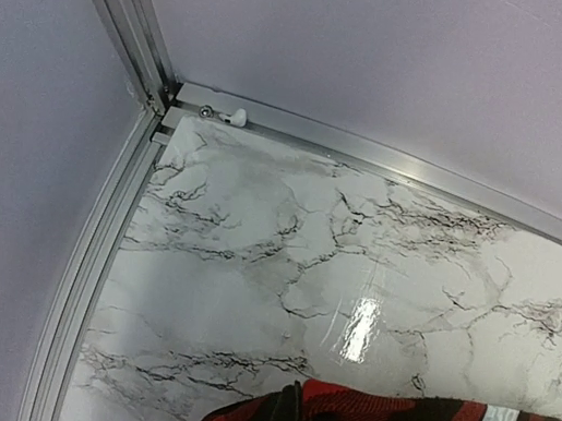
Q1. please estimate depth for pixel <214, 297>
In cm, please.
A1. 26.1 cm

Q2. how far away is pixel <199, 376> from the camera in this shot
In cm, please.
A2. 24.3 cm

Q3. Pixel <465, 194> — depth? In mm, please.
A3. 292 mm

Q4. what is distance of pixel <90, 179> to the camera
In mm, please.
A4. 291 mm

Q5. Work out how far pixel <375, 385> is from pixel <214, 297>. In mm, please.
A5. 135 mm

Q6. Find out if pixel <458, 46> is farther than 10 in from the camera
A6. nope

